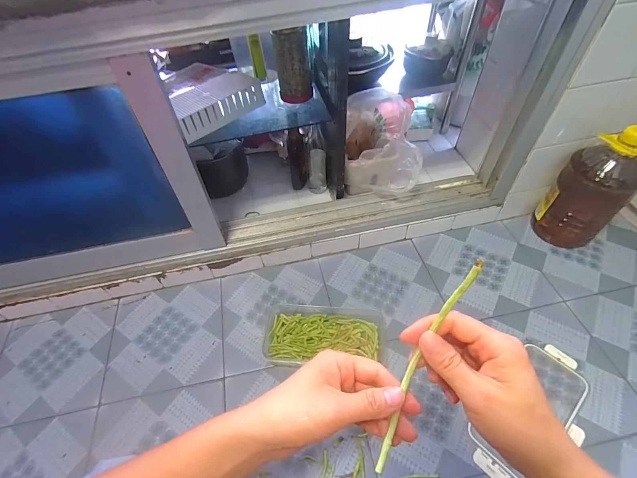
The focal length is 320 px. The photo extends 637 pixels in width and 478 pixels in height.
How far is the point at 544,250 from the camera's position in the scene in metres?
0.937

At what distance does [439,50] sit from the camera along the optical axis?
1.053m

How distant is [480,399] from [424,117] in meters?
1.149

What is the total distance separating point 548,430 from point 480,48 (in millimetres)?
1104

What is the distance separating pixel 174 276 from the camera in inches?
35.01

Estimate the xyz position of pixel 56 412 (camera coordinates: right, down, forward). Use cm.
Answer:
(-61.9, 40.8, 70.3)

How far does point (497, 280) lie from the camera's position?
884mm

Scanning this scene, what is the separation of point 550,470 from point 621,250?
1.021 m

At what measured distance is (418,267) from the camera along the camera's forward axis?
919 mm

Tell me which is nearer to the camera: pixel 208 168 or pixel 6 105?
pixel 6 105

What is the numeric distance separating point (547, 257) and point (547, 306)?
161 mm

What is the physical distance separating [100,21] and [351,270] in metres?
0.746

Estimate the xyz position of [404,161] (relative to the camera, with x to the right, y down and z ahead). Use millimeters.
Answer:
(248, -224, 944)

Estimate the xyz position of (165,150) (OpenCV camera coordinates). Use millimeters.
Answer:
(-310, -177, 638)

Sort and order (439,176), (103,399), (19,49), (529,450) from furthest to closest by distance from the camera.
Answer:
(439,176) → (103,399) → (19,49) → (529,450)

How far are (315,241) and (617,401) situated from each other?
30.35 inches

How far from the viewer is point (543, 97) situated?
0.736 metres

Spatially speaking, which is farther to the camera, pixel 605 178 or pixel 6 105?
pixel 605 178

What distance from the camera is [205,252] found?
865 millimetres

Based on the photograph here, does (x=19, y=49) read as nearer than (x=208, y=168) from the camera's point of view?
Yes

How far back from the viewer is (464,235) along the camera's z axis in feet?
3.236

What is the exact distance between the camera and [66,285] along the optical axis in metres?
0.823

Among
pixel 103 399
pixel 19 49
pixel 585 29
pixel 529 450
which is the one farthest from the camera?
pixel 103 399
